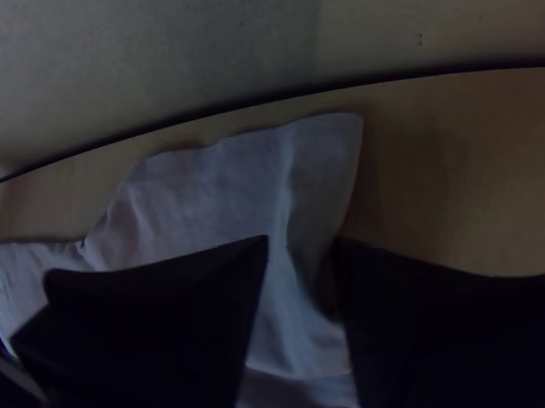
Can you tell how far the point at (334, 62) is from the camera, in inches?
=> Approximately 6.1 in
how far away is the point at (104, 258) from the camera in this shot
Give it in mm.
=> Approximately 177 mm
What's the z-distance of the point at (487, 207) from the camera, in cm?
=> Approximately 12.1 cm
